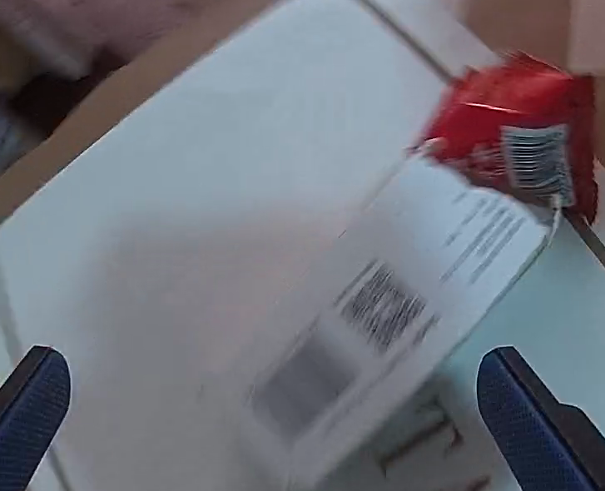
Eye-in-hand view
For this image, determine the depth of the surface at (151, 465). 16.8 cm.
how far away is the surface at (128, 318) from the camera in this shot 18.6 cm.
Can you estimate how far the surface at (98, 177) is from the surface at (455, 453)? 17.7 cm.
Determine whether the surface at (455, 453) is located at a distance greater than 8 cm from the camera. Yes.
